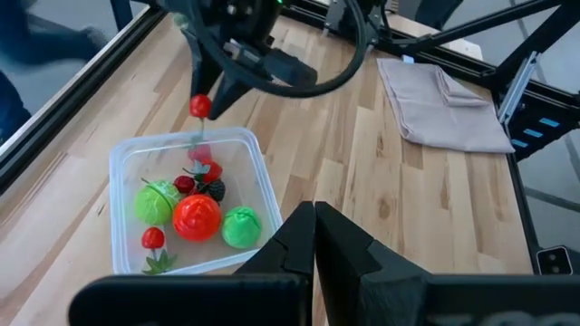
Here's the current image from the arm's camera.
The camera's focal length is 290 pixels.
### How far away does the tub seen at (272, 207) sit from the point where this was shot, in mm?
397 mm

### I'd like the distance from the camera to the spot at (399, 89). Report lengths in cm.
60.5 cm

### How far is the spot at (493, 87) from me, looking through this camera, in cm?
68.8 cm

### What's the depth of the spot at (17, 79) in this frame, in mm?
1295 mm

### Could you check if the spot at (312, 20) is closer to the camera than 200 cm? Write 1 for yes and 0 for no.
1

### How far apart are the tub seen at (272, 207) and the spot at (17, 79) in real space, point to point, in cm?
156.1 cm

